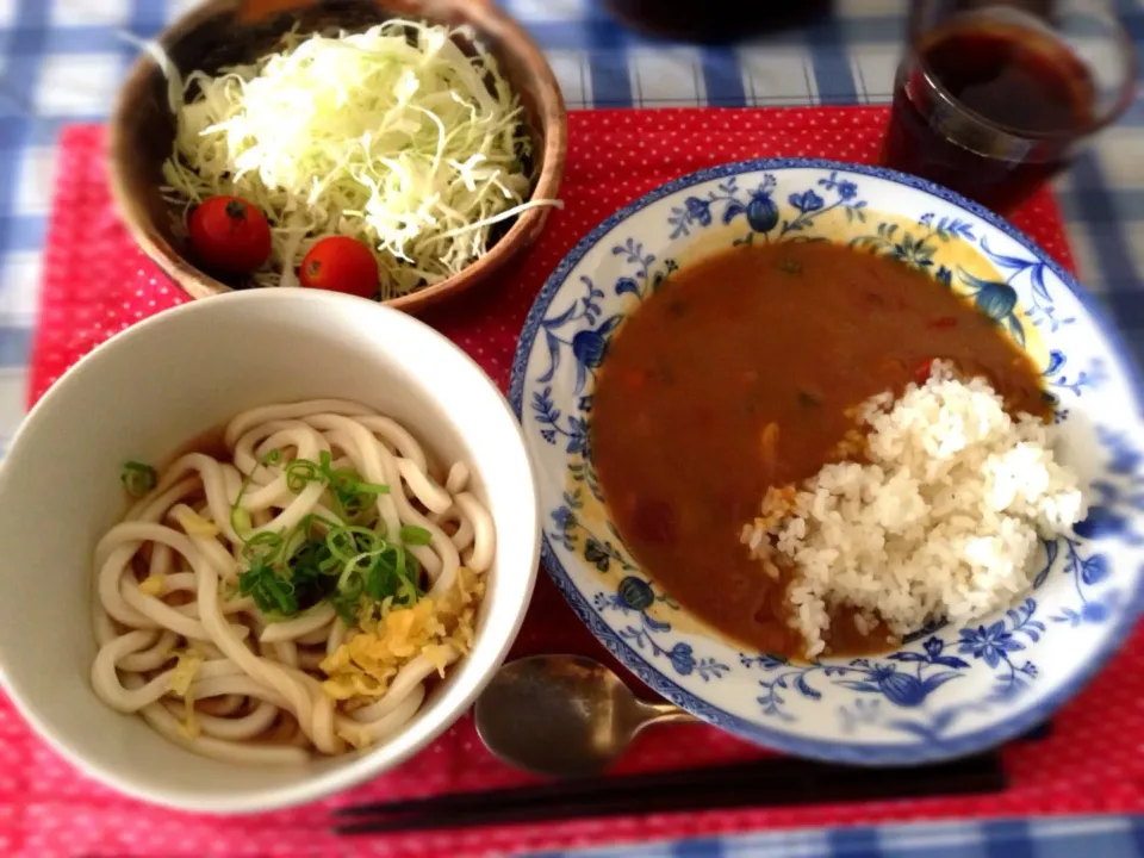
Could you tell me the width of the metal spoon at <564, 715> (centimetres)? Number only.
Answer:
3.7
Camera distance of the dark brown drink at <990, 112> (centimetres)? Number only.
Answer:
46.6
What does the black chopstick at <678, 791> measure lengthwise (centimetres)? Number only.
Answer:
19.9
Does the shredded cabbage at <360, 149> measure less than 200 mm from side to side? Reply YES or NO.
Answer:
YES
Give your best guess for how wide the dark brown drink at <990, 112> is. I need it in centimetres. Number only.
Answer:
6.8
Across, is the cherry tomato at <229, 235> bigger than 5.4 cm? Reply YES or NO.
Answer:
NO
